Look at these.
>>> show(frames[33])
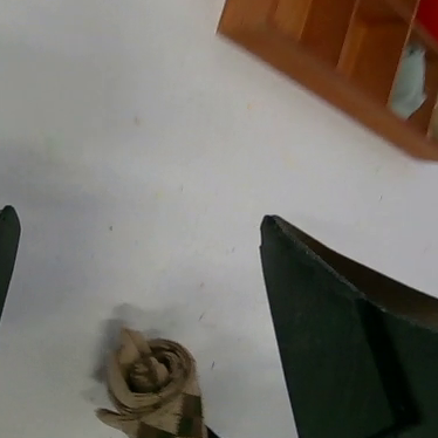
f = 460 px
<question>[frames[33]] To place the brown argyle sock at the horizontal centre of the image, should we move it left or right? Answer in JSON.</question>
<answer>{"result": "right"}</answer>
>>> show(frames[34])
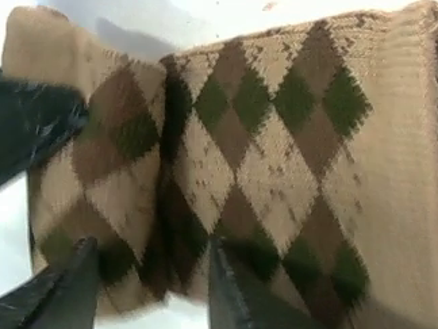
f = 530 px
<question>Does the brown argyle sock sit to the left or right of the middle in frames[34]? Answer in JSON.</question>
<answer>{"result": "left"}</answer>
